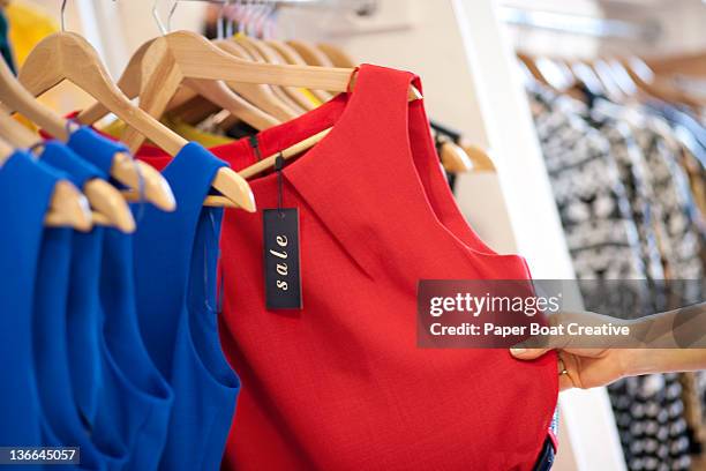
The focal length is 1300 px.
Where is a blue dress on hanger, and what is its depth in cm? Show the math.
Pixel: (82, 289)
Edges: (66, 146), (91, 423)
Apparent span = √((91 − 66)² + (423 − 146)²) = 278 px
True span ≈ 23.3 cm
Distance from the camera = focal length × true span ÷ apparent span = 1300 × 23.3 ÷ 278 = 109.0 cm
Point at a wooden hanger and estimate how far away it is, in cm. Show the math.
Pixel: (255, 73)
Edges: (172, 52), (419, 98)
Apparent span = √((419 − 172)² + (98 − 52)²) = 251 px
True span ≈ 25.9 cm
Distance from the camera = focal length × true span ÷ apparent span = 1300 × 25.9 ÷ 251 = 134.1 cm
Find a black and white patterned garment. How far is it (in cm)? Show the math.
Pixel: (587, 193)
Edges: (541, 89), (620, 278)
Apparent span = √((620 − 541)² + (278 − 89)²) = 205 px
True span ≈ 35.5 cm
Distance from the camera = focal length × true span ÷ apparent span = 1300 × 35.5 ÷ 205 = 225.1 cm
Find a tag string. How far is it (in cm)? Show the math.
Pixel: (279, 182)
Edges: (279, 152), (280, 216)
Apparent span = √((280 − 279)² + (216 − 152)²) = 64 px
True span ≈ 6.5 cm
Distance from the camera = focal length × true span ÷ apparent span = 1300 × 6.5 ÷ 64 = 132.0 cm
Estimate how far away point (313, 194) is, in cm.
131.4
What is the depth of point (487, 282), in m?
1.298
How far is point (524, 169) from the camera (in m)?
1.843
